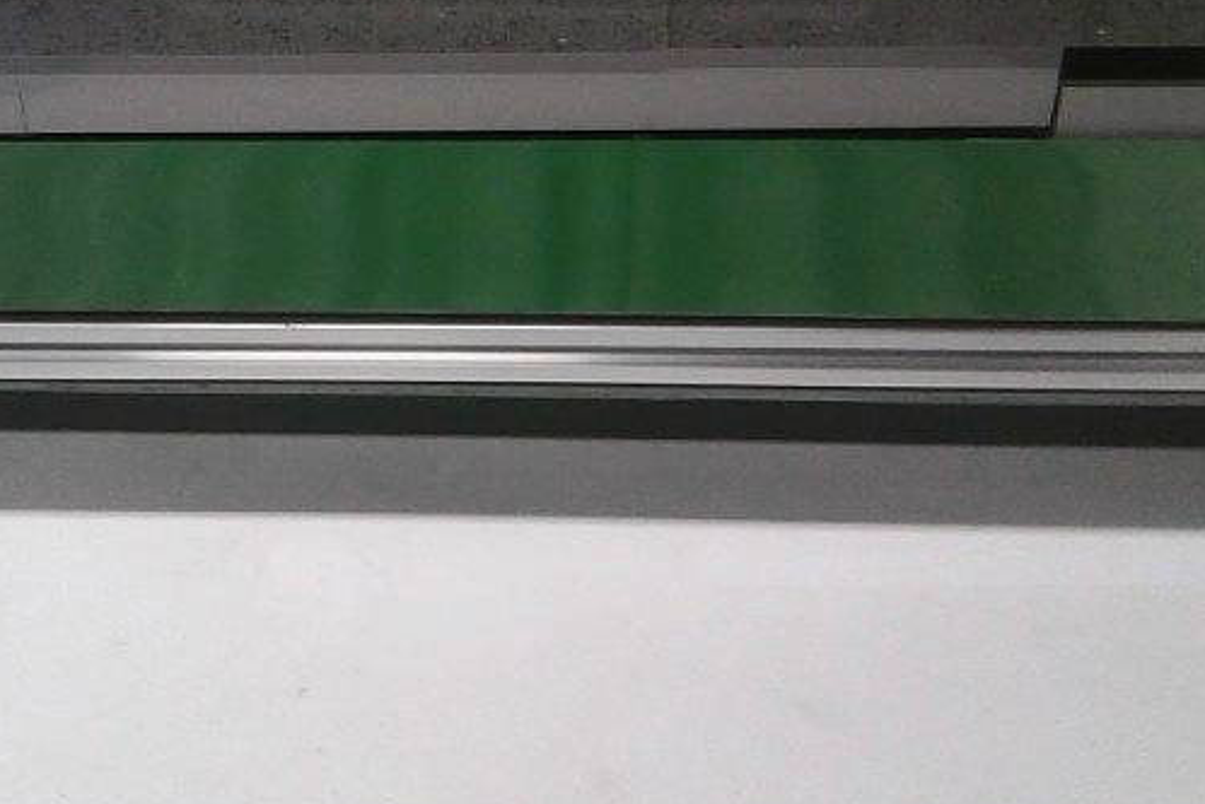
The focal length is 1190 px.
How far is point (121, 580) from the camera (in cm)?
35.2
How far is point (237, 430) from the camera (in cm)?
42.2
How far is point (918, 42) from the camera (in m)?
0.657
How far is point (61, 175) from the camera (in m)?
0.465
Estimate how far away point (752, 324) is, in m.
0.352
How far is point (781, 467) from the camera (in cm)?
39.9
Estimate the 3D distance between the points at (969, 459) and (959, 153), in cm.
12.9
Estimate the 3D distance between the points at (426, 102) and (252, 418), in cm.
30.9
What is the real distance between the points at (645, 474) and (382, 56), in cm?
35.9
